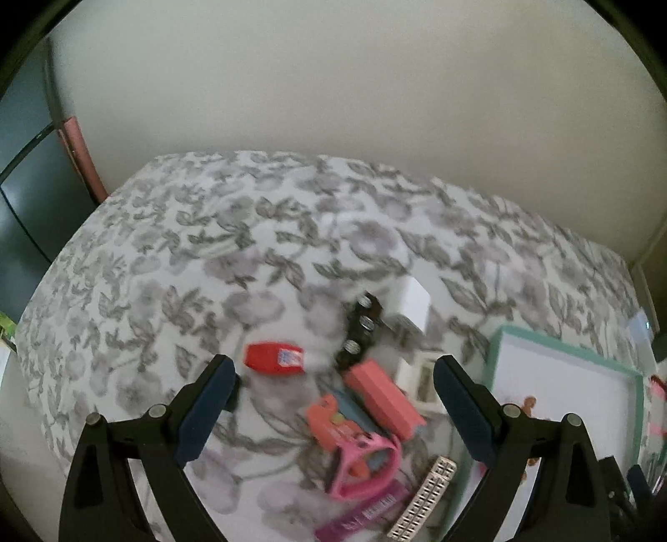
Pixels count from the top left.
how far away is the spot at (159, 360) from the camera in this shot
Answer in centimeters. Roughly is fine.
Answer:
22 centimeters
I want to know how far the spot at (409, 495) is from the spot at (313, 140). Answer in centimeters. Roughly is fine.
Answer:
55 centimeters
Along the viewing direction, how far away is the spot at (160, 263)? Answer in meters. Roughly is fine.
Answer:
0.30 meters
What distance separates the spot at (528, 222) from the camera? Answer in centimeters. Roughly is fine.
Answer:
32 centimeters
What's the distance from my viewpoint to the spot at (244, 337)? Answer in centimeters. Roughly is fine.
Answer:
24 centimeters
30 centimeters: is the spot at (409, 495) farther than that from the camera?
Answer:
No
